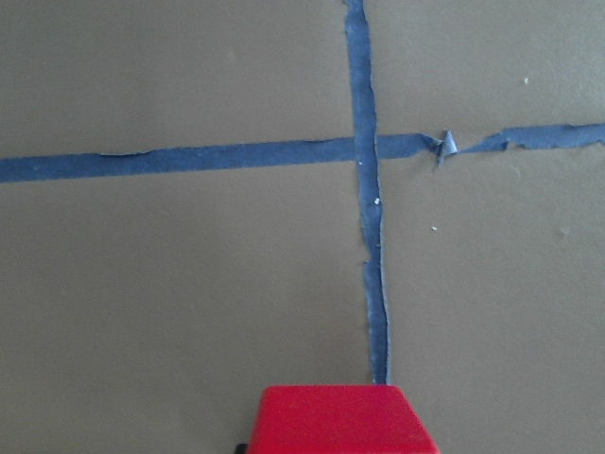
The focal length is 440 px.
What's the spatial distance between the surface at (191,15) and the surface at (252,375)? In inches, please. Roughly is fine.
The distance is about 6 inches.
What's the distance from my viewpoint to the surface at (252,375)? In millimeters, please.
Approximately 178 millimeters.
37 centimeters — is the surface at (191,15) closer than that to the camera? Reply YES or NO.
YES
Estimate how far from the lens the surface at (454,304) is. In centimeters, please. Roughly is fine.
Roughly 18 centimeters from the viewpoint.
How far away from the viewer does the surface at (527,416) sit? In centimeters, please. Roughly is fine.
Approximately 18 centimeters.
